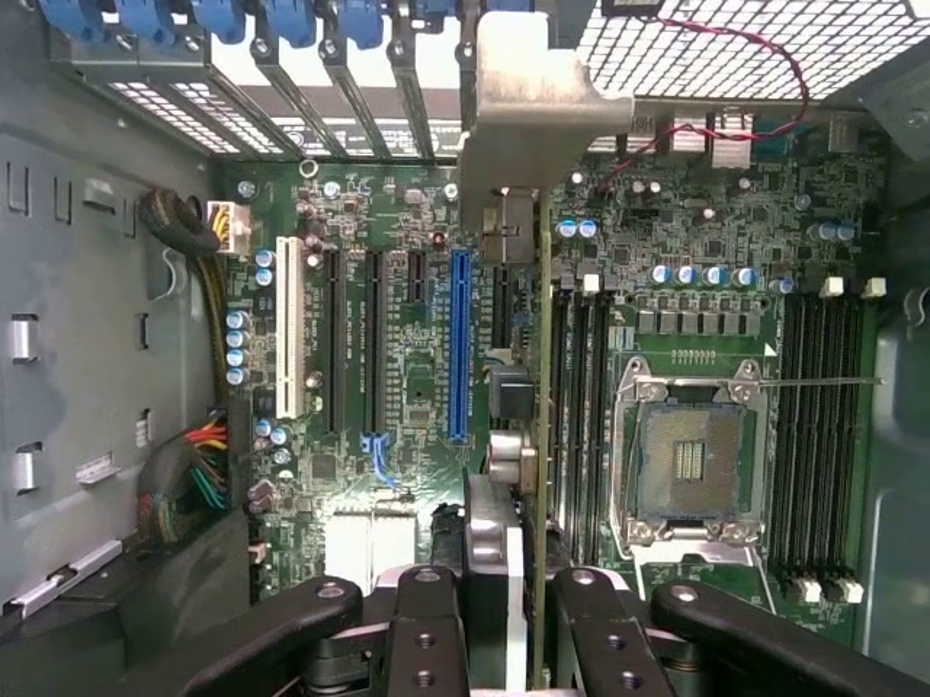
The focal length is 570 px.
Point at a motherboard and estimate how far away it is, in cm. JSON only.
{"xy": [708, 414], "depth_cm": 28.1}
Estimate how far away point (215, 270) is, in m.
0.272
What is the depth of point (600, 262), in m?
0.279
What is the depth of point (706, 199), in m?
0.277
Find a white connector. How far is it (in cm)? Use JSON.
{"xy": [288, 289], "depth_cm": 26.8}
